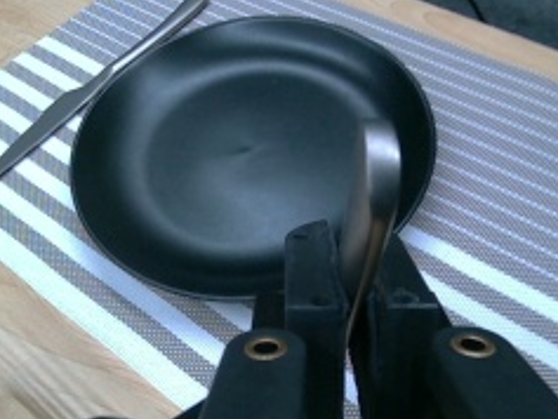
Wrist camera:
Compute the depth of point (380, 5) in camera coordinates. About 39.2 cm.
Camera-to-plate at (243, 147) range? About 31.8 cm.
What distance separates point (427, 43) from the camera? About 36.4 cm.
Depth-wise, which is further back, point (203, 234) or point (302, 90)? Point (302, 90).
depth from camera for point (293, 196) About 29.5 cm.
Which sits further from the lens, point (201, 78) or point (507, 208)? Point (201, 78).
Between point (203, 234) and the plate at (243, 147), how far is it? About 6.4 cm.
